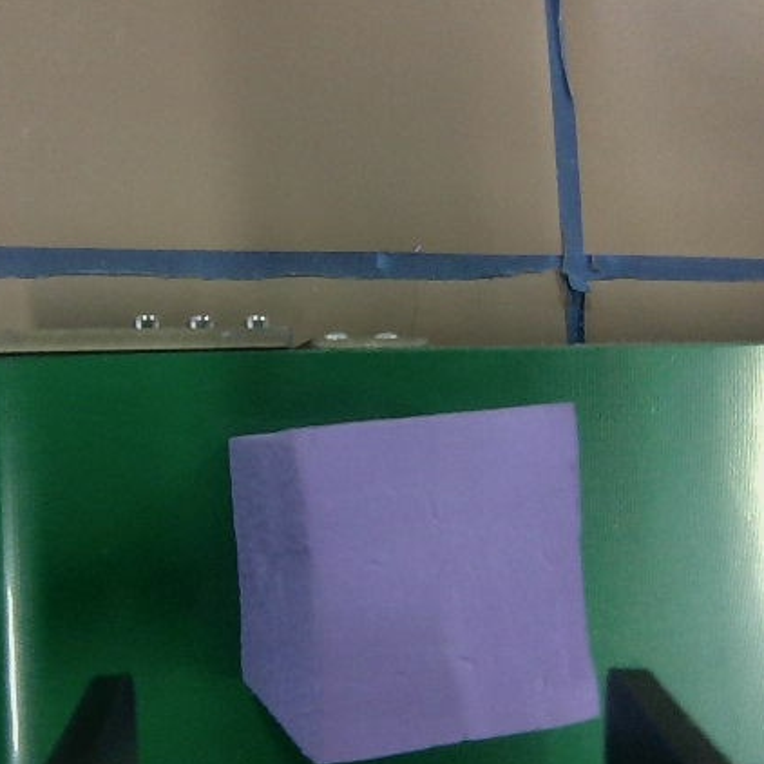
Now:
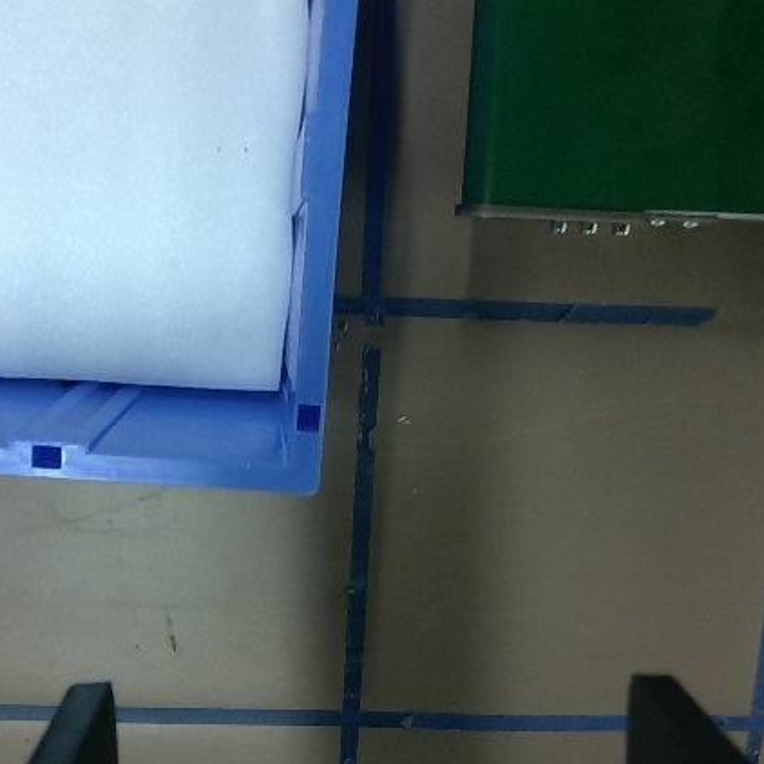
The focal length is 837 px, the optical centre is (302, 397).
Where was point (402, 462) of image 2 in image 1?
out of view
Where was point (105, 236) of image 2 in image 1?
out of view
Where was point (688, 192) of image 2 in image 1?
out of view
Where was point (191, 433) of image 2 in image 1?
out of view
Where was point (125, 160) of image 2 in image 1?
out of view
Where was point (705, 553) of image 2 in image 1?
out of view
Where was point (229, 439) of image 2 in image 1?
out of view
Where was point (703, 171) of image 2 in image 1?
out of view
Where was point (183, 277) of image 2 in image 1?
out of view
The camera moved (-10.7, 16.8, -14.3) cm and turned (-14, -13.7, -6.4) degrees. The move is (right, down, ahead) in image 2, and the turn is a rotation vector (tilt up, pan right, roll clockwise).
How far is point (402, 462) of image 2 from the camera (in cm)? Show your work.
Same point in image 1: out of view, so can't triangulate
Estimated depth: about 45.5 cm
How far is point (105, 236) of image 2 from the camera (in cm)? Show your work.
Same point in image 1: out of view, so can't triangulate
Estimated depth: about 39.7 cm
